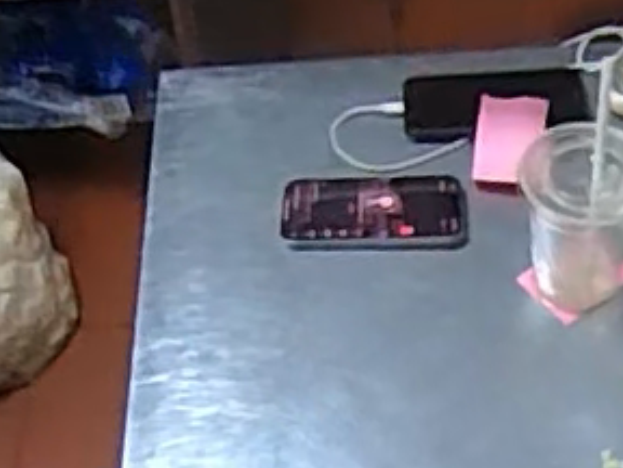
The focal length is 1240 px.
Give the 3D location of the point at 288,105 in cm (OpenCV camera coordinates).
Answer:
(-1.9, -11.3, 108.8)

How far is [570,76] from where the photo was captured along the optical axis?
3.621ft

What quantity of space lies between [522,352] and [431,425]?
98 millimetres

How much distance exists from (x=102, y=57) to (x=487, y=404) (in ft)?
3.620

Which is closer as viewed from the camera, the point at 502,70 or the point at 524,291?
the point at 524,291

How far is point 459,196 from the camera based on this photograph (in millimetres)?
997

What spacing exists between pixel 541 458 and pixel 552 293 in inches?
5.26

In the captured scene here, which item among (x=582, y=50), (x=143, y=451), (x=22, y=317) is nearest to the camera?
(x=143, y=451)

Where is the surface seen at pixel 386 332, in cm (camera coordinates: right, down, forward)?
(5.7, 7.4, 93.5)

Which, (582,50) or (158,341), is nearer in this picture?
(158,341)

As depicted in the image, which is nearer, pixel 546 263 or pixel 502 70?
pixel 546 263

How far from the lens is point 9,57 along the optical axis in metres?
1.812

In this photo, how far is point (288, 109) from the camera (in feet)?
3.559

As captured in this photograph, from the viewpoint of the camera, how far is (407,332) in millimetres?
938

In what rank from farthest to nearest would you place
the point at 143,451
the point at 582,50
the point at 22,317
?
1. the point at 22,317
2. the point at 582,50
3. the point at 143,451

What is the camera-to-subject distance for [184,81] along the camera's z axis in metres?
1.117

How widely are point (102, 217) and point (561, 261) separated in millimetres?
1187

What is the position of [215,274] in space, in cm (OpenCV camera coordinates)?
(-7.4, 3.1, 96.9)

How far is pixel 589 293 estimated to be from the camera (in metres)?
0.924

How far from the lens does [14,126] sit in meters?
1.896

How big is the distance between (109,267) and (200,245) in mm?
1064

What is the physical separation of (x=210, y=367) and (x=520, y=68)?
16.30 inches

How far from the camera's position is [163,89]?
3.667 feet
